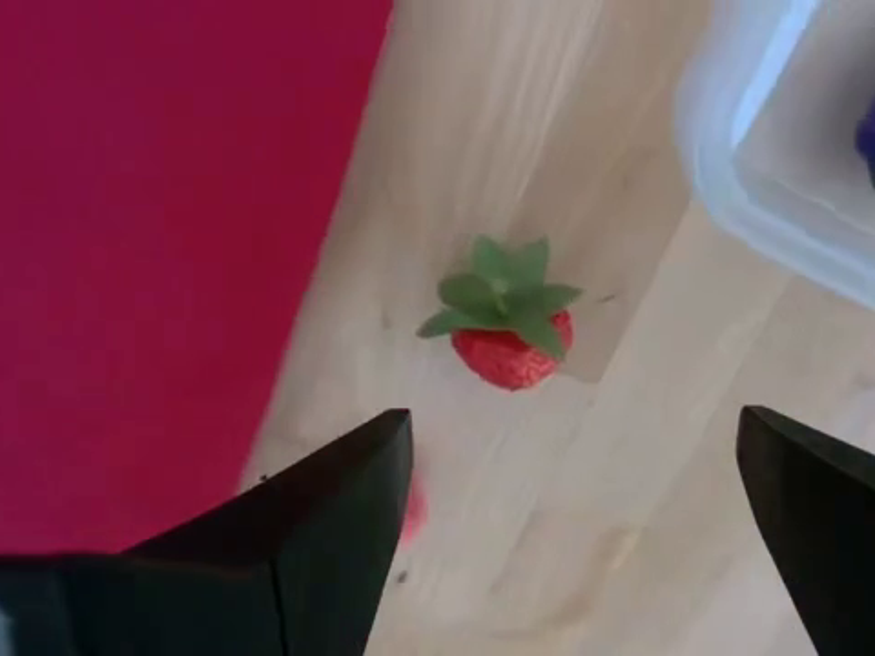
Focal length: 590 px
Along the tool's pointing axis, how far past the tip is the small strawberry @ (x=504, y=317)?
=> 1.9 inches.
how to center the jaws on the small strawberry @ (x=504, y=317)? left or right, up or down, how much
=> Left by 0.5 inches, up by 0.2 inches.
